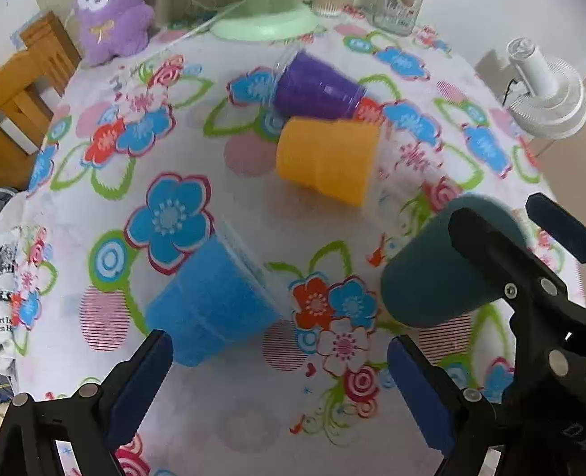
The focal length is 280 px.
What distance is the blue cup at x=212, y=296 from the camera at, in centimeters? A rough figure will do.

Roughly 14 cm

what is distance of point x=346, y=184 to the camera
Report lengths in centimeters. A rough figure will do.

Roughly 19 cm

So how far is point x=151, y=349 from the blue cup at x=212, y=296, in centimeters? A rough figure will do.

Roughly 5 cm

how far away is point x=151, y=349 from the camera in this shot
Report lengths in centimeters. A rough figure will do.

Roughly 9 cm

Compare the depth of point x=334, y=237 and point x=422, y=78; which is closer to the camera?

Point x=334, y=237

From the camera, how far is point x=164, y=38, in centimeters? A rough figure will do.

Roughly 34 cm

